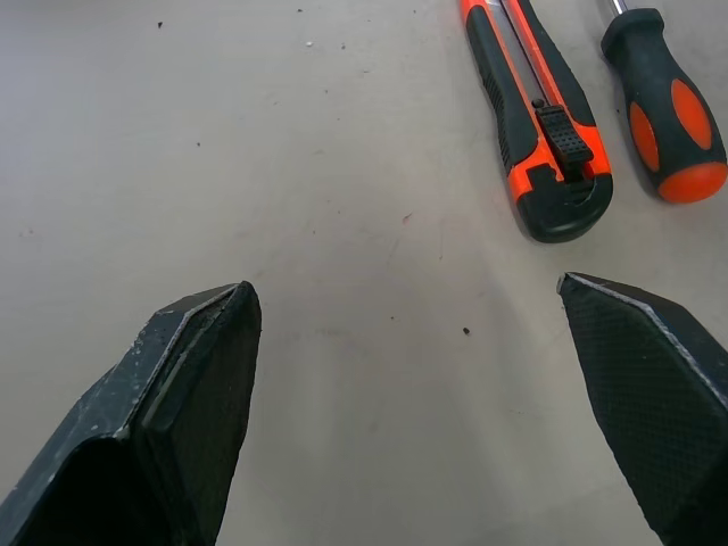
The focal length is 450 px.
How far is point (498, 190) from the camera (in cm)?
17.4
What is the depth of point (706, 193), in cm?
16.2
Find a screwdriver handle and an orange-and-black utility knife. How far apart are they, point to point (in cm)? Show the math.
Screwdriver handle: at (673, 127), depth ≈ 16.3 cm
Orange-and-black utility knife: at (552, 148), depth ≈ 16.8 cm
Offset across the image ≈ 4.3 cm
Depth offset = 16.8 - 16.3 = 0.5 cm
Straight-line distance = sqrt(offset across the image^2 + depth offset^2) = sqrt(4.3^2 + 0.5^2) = 4.3 cm
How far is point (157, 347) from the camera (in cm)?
6.5
